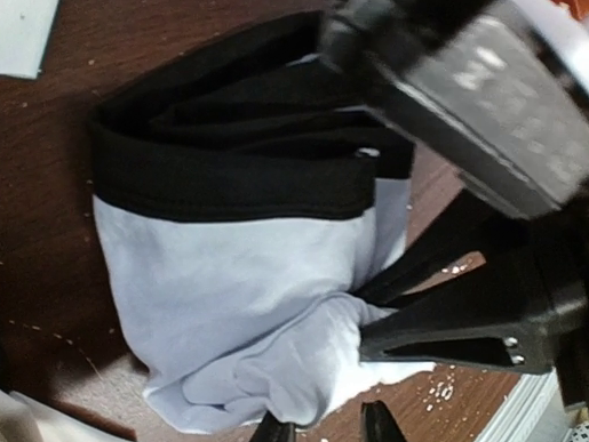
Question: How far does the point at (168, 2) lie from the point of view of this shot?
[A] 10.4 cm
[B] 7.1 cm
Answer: A

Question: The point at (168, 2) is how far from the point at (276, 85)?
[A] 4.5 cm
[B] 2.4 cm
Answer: A

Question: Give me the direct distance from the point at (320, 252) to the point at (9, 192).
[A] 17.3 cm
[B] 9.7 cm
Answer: B

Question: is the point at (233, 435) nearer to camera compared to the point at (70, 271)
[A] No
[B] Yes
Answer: A

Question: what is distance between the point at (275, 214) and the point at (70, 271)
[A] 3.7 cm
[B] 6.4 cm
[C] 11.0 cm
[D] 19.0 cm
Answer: B

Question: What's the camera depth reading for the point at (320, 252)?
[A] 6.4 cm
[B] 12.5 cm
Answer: B

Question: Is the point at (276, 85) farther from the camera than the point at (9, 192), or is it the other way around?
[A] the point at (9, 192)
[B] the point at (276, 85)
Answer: B

